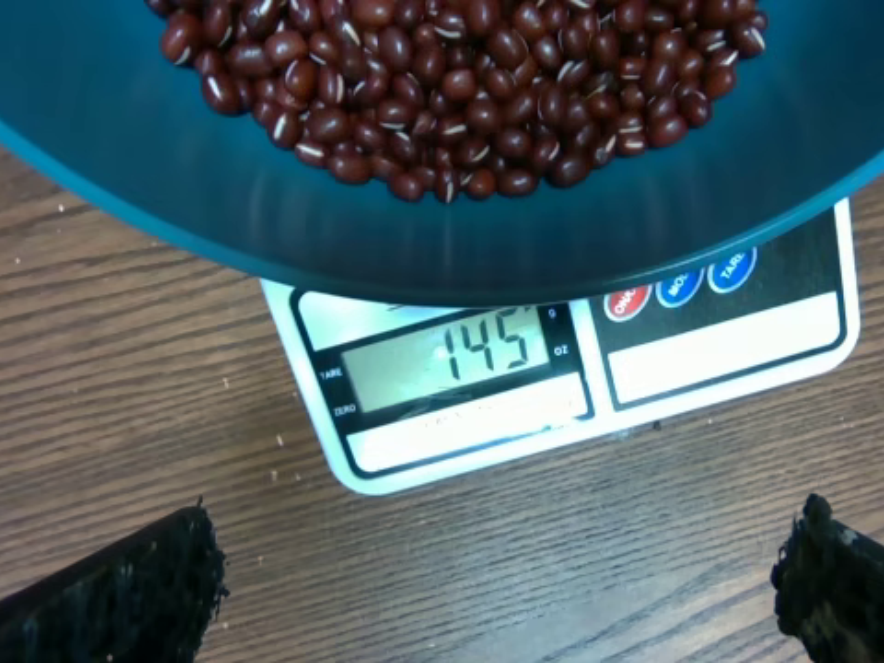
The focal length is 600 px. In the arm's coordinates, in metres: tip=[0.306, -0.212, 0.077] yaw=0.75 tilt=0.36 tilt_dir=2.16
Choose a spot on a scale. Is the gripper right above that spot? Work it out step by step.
Scale: at (448, 389)
Going straight down, the gripper lands at: (496, 431)
Error right in the picture: about -0.012 m
Error up in the picture: about 0.012 m
Picture right, in the arm's axes = (cos(yaw), sin(yaw)) = (cos(0.75), sin(0.75)) = (0.732, 0.682)
Picture up, in the arm's axes = (-sin(yaw), cos(yaw)) = (-0.682, 0.732)
Move = error right * picture right + error up * picture up = -0.012 * (0.732, 0.682) + 0.012 * (-0.682, 0.732) = (-0.017, 0.001) m
Goal = tip + move = (0.306, -0.212) + (-0.017, 0.001) = (0.289, -0.211) m
Distance to move = sqrt((-0.017)^2 + 0.001^2) = 0.017 m
Lined up (within 0.02 m)? 0.017 < 0.02, so yes
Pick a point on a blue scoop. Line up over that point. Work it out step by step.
Blue scoop: at (52, 70)
Going straight down, the gripper lands at: (496, 431)
Error right in the picture: about -0.063 m
Error up in the picture: about 0.070 m
Picture right, in the arm's axes = (cos(yaw), sin(yaw)) = (cos(0.75), sin(0.75)) = (0.732, 0.682)
Picture up, in the arm's axes = (-sin(yaw), cos(yaw)) = (-0.682, 0.732)
Move = error right * picture right + error up * picture up = -0.063 * (0.732, 0.682) + 0.070 * (-0.682, 0.732) = (-0.094, 0.008) m
Goal = tip + move = (0.306, -0.212) + (-0.094, 0.008) = (0.212, -0.204) m
Distance to move = sqrt((-0.094)^2 + 0.008^2) = 0.094 m
Lined up before moving (within 0.02 m)? 0.094 >= 0.02, so no
